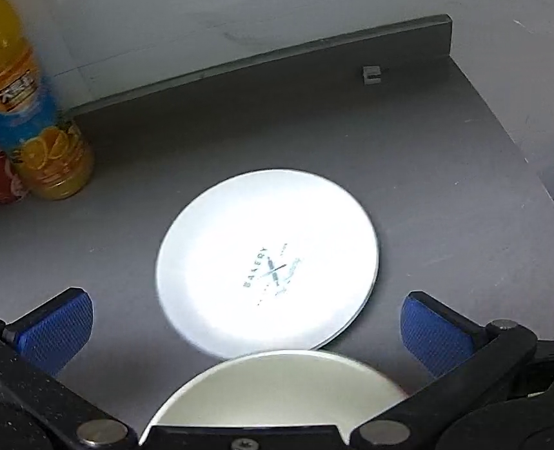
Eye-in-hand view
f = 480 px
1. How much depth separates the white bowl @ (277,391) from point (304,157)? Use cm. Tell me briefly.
Around 20.4 centimeters, I think.
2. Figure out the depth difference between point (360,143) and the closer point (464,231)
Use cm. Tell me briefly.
About 7.1 centimeters further away.
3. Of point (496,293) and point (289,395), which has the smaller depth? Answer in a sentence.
It looks like point (289,395) is nearer.
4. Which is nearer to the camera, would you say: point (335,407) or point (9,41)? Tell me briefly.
Point (335,407), it seems.
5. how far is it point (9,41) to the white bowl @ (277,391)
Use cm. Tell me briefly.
About 34.6 centimeters, straight-line.
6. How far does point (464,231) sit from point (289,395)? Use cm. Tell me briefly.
About 21.6 centimeters apart.
